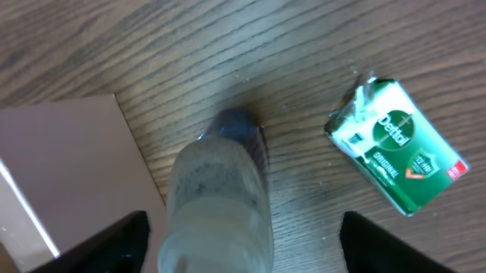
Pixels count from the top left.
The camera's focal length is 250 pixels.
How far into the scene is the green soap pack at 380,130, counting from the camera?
approximately 16.6 cm
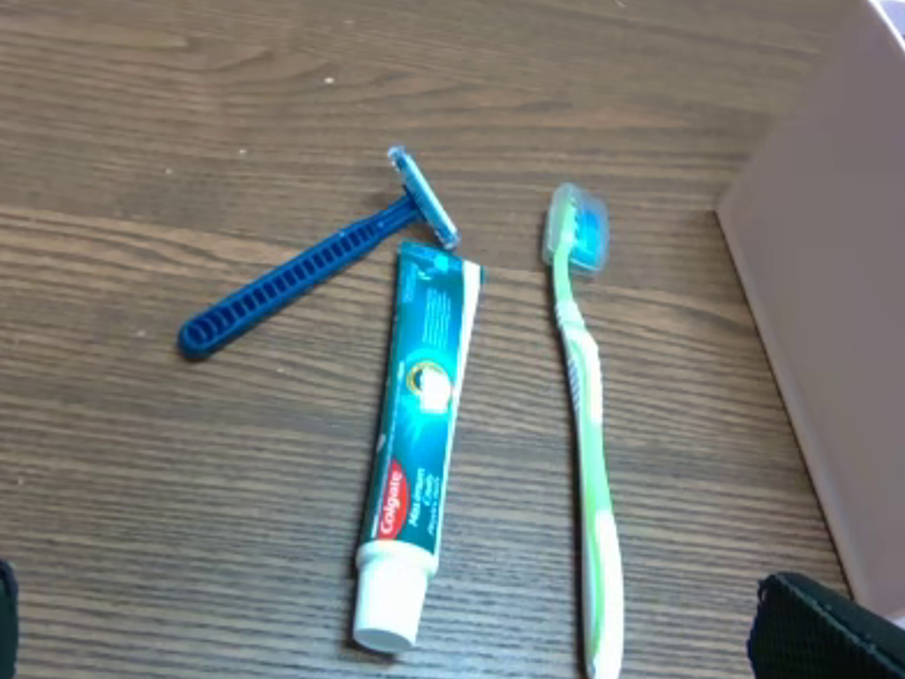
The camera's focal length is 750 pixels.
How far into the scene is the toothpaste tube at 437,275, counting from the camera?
approximately 26.7 cm
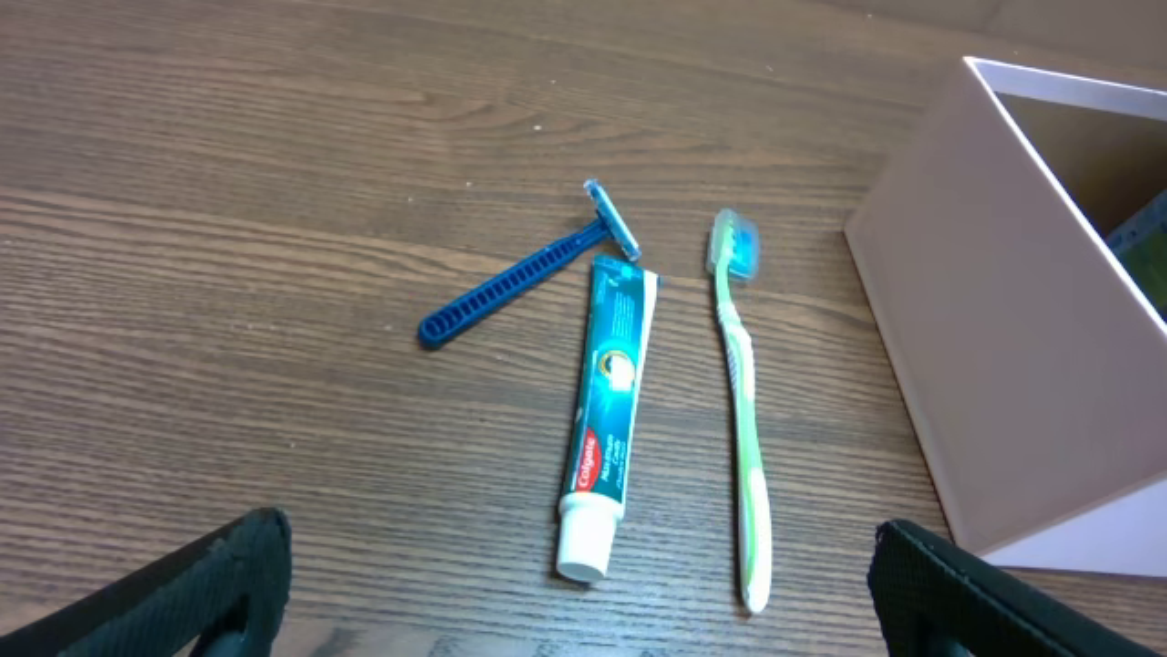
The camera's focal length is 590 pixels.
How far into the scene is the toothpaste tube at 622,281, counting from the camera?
approximately 26.6 cm
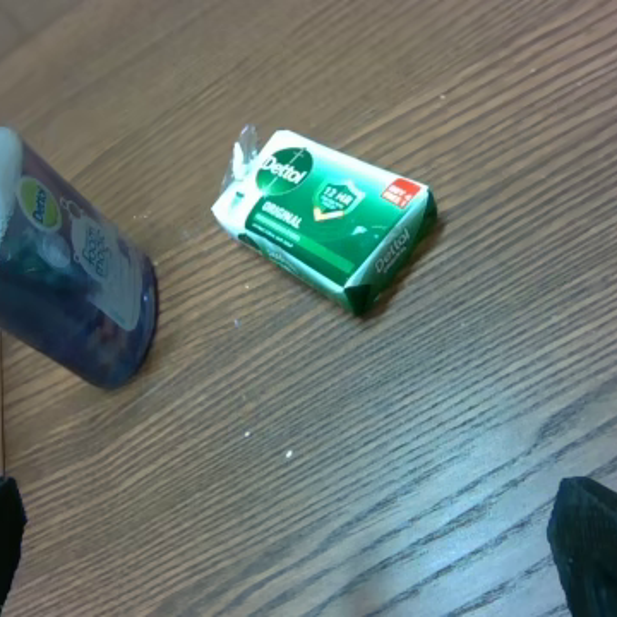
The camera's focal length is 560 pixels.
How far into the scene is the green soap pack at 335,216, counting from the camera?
approximately 22.1 cm
